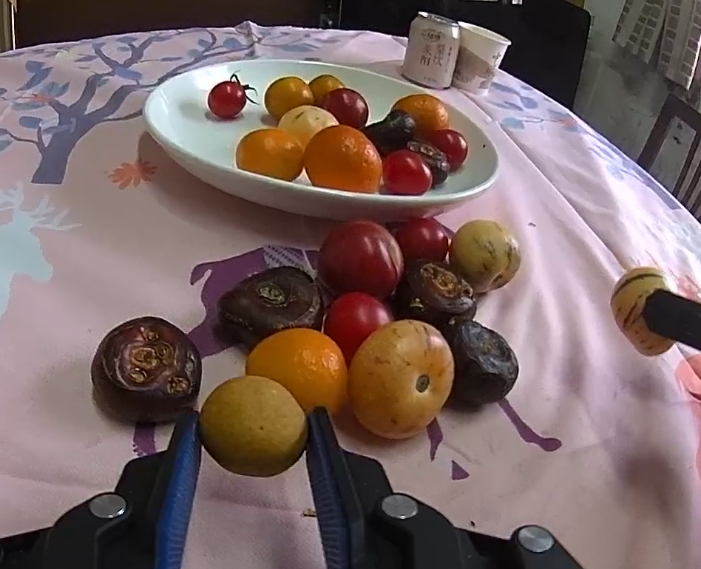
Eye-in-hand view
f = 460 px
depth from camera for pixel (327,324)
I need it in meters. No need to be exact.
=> Looks like 0.18 m.
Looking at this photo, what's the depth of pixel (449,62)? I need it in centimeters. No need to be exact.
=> That's 51 cm.
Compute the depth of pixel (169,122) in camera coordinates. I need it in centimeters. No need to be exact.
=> I'd say 28 cm.
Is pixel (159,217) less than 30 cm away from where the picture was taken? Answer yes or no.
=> Yes
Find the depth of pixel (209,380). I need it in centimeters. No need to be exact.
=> Roughly 17 cm.
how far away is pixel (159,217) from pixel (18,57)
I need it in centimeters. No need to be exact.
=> Around 44 cm.
